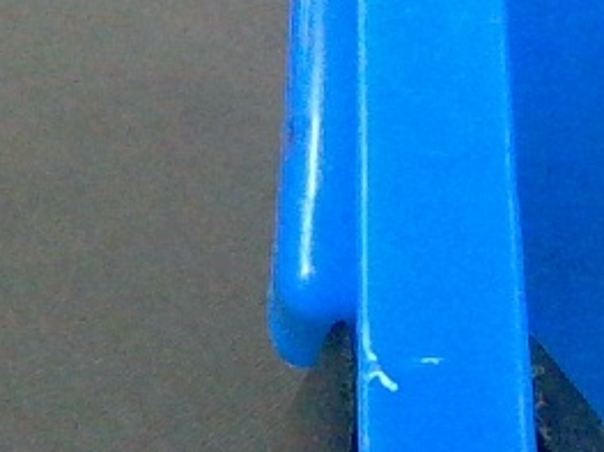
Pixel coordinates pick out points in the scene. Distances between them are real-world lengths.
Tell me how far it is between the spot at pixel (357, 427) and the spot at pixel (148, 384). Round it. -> The spot at pixel (357, 427) and the spot at pixel (148, 384) are 0.32 meters apart.
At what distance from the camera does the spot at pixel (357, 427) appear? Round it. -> The range from the camera to the spot at pixel (357, 427) is 0.08 meters.
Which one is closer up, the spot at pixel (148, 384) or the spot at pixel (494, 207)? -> In this photo, of the spot at pixel (148, 384) and the spot at pixel (494, 207), the one closer to the camera is the spot at pixel (494, 207).
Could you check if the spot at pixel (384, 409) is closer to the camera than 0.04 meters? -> no
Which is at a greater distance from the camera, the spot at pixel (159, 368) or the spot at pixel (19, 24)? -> Measured from the camera, the farther of the spot at pixel (159, 368) and the spot at pixel (19, 24) is the spot at pixel (19, 24).
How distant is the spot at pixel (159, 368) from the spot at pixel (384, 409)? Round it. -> The spot at pixel (384, 409) and the spot at pixel (159, 368) sit about 0.33 meters from each other.
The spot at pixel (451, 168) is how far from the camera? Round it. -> From the viewpoint of this photo, the spot at pixel (451, 168) is 0.08 meters away.
